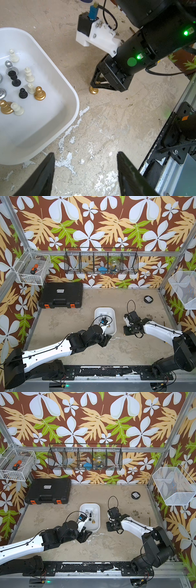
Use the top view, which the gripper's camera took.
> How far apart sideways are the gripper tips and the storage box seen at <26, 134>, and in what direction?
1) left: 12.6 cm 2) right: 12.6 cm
1)
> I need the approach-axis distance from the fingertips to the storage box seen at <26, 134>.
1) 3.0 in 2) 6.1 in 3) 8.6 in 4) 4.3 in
4)
